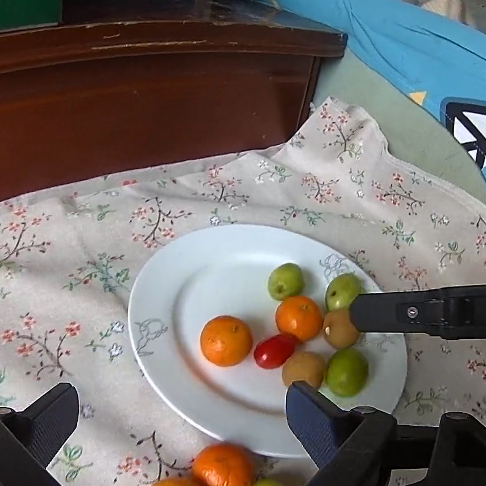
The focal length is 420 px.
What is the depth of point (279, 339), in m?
0.265
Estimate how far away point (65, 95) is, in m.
0.306
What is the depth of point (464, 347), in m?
0.296
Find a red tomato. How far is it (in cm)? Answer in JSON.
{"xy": [275, 350], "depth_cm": 25.9}
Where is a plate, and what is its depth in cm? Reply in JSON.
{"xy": [210, 273], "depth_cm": 32.5}
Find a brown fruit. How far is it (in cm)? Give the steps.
Pixel: (304, 368)
Opposite edges: (281, 368), (325, 371)
Apparent span = sqrt((325 - 281)^2 + (371 - 368)^2) = 44 px
Physical span ≈ 2.7 cm
Depth = focal length * physical span / apparent span = 420 * 2.7 / 44 = 25.8 cm
